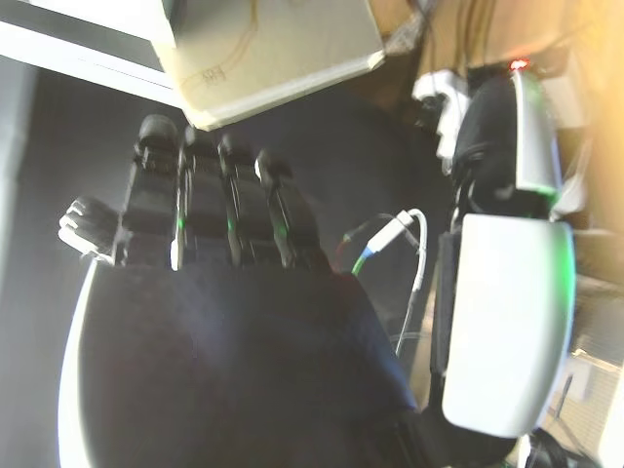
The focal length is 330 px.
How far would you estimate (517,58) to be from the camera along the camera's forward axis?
0.536 meters
